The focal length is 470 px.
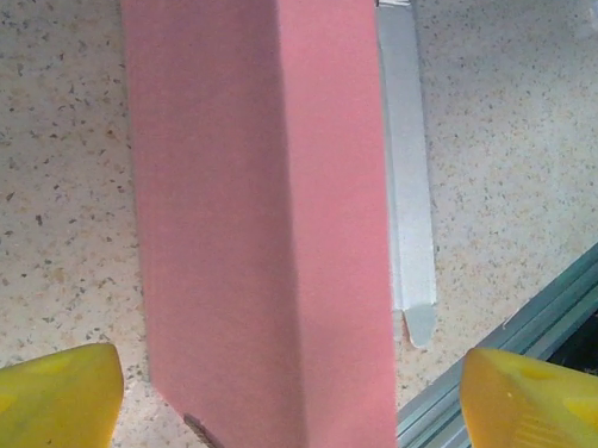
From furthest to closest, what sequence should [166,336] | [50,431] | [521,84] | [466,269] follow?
1. [521,84]
2. [466,269]
3. [166,336]
4. [50,431]

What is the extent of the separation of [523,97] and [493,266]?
137 millimetres

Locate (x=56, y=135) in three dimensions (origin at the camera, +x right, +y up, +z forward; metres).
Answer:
(-0.103, 0.038, 0.191)

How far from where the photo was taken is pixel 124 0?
19.5 centimetres

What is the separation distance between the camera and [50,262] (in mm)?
191

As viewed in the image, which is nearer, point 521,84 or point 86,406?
point 86,406

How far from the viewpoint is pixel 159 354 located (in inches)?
7.63

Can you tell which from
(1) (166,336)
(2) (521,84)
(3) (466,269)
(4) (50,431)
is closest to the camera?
(4) (50,431)

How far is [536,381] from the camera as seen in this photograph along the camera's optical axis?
0.076m

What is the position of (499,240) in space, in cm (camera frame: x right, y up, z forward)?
(14.9, -1.2, 35.0)

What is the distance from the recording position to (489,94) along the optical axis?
343 millimetres

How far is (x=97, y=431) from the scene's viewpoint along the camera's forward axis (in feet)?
0.278

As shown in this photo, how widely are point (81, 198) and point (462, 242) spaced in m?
0.247

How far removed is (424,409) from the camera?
0.312 metres

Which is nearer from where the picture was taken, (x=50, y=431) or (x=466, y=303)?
(x=50, y=431)

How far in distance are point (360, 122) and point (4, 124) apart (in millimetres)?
154

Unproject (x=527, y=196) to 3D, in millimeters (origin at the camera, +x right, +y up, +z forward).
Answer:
(179, 22, 368)

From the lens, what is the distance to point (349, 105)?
103mm

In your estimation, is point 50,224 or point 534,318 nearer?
point 50,224

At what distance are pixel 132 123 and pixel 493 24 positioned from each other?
28.5 cm

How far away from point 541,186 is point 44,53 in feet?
1.183

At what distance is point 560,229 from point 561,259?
25 millimetres

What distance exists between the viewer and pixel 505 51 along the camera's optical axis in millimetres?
353
